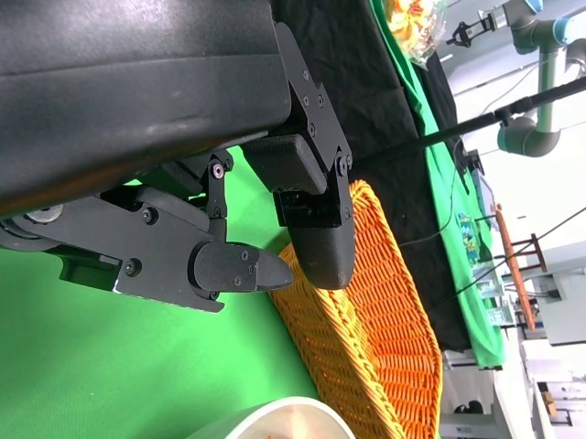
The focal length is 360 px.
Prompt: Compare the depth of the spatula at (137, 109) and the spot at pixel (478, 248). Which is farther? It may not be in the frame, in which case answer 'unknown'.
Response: unknown

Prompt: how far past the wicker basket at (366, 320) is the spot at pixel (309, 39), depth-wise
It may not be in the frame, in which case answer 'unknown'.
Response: approx. 28.9 cm

